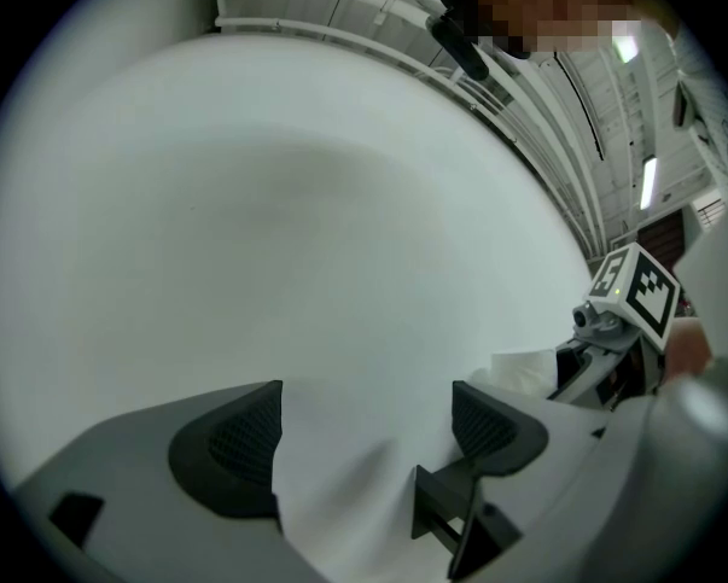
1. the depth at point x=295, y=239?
13.1 cm from the camera.
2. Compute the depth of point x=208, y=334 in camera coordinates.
The camera is 9.0 cm from point x=208, y=334.
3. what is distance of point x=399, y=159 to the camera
The depth is 21.8 cm.
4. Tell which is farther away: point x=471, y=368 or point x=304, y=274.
I'd go with point x=471, y=368.
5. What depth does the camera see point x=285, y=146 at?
15.4 cm from the camera.
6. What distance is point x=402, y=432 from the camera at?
The camera is 11.8 cm from point x=402, y=432.
